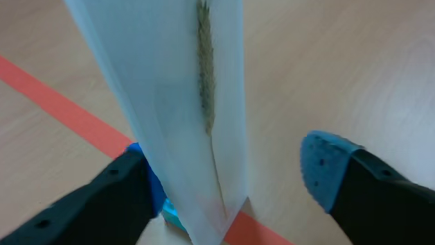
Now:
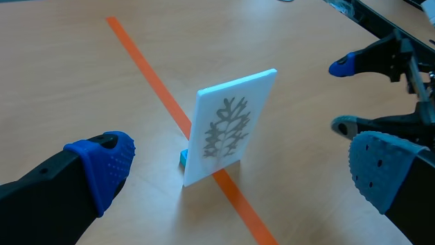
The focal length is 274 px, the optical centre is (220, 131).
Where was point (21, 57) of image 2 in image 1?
out of view
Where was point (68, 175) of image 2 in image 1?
on the gripper
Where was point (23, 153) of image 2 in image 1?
out of view
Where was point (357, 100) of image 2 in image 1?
out of view
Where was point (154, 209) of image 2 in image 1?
out of view
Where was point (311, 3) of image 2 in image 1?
out of view
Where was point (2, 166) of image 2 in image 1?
out of view
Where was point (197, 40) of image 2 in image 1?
hidden
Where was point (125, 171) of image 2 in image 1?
on the gripper
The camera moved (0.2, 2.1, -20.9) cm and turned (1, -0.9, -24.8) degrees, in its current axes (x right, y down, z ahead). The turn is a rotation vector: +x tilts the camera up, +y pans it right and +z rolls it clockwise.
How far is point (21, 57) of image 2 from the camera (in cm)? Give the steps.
In image 1: out of view, so can't triangulate
Estimated depth ≈ 40.8 cm
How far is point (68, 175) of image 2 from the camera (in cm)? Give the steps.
In image 1: it moves with the camera, so can't triangulate
Estimated depth ≈ 7.8 cm
